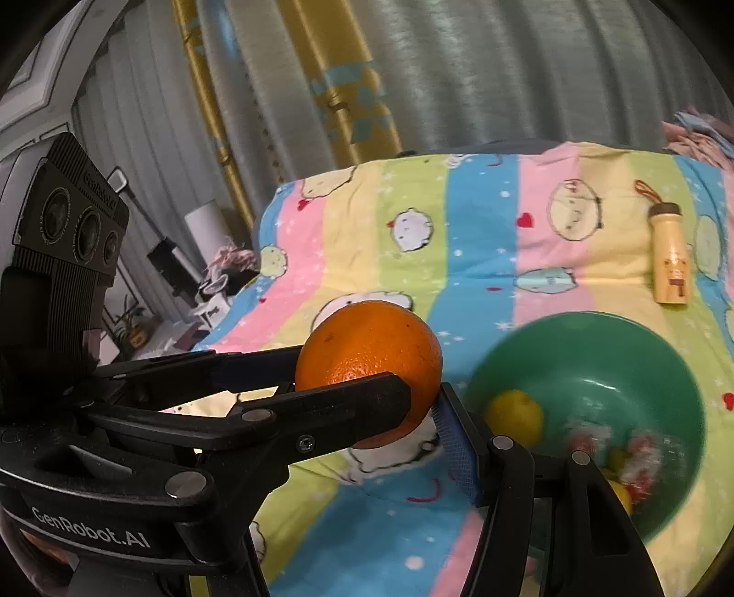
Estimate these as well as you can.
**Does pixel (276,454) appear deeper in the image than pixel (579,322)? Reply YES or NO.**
NO

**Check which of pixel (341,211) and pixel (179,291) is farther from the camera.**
Pixel (179,291), I'd say.

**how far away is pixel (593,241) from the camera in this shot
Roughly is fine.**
I'd say 31 cm.

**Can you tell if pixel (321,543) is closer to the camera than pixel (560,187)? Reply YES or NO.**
YES

